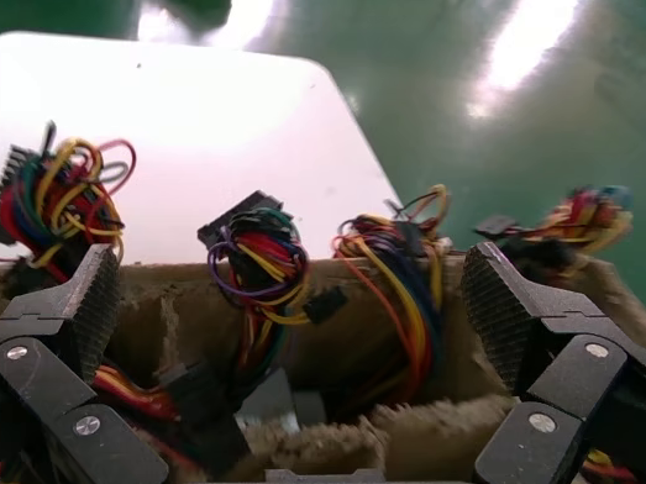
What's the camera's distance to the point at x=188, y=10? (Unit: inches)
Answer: 85.1 in
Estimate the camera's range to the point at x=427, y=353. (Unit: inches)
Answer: 12.8 in
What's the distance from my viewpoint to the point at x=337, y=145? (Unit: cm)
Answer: 79.0 cm
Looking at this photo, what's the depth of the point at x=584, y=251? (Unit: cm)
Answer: 33.6 cm
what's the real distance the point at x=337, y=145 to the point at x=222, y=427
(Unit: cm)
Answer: 62.1 cm
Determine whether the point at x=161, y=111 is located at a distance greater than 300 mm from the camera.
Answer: yes
